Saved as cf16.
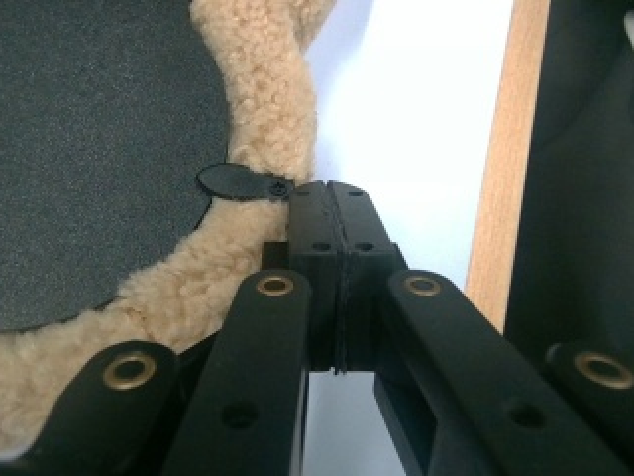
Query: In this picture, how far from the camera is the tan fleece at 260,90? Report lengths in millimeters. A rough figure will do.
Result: 120 mm
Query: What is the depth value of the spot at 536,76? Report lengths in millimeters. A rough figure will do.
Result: 175 mm
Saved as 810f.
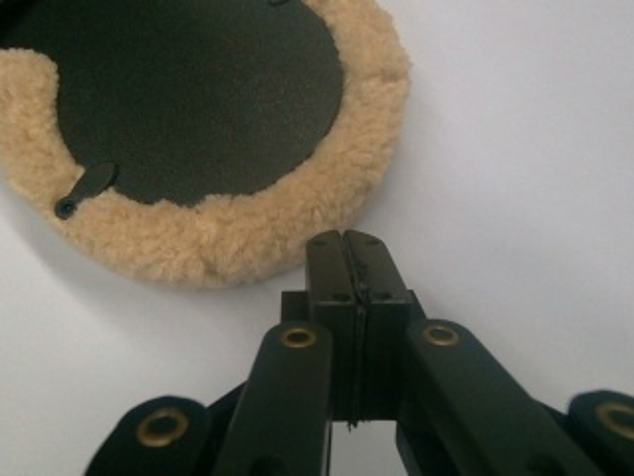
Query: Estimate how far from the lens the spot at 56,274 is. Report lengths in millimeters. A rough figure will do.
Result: 139 mm
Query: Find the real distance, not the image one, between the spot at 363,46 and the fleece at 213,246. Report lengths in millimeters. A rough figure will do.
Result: 72 mm
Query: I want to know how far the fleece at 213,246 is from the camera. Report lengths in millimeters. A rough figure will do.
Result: 119 mm
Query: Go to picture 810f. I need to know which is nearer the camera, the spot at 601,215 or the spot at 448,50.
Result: the spot at 601,215
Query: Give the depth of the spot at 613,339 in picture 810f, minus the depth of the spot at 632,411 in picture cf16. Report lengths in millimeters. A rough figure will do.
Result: 81 mm
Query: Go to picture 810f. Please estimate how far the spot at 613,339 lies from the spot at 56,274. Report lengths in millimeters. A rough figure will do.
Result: 181 mm
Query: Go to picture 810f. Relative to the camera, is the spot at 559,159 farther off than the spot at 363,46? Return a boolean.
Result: true
